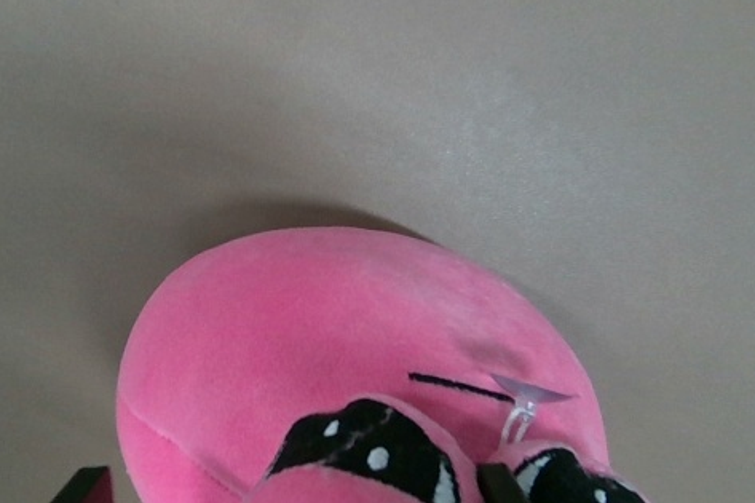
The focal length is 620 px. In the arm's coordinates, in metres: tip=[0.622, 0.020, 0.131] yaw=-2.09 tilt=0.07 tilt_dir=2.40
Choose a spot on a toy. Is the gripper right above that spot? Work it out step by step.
Toy: at (323, 380)
Going straight down, the gripper lands at: (295, 476)
Error right in the picture ≈ 0.007 m
Error up in the picture ≈ 0.008 m
Picture right, in the arm's axes = (cos(yaw), sin(yaw)) = (cos(-2.09), sin(-2.09)) = (-0.496, -0.868)
Picture up, in the arm's axes = (-sin(yaw), cos(yaw)) = (0.868, -0.496)
Move = error right · picture right + error up · picture up = 0.007 · (-0.496, -0.868) + 0.008 · (0.868, -0.496) = (0.003, -0.010) m
New position = tip + move = (0.622, 0.020) + (0.003, -0.010) = (0.625, 0.010) m
Distance to move = √(0.003² + (-0.010)²) = 0.010 m
Lined up (within 0.02 m)? 0.010 < 0.02, so yes
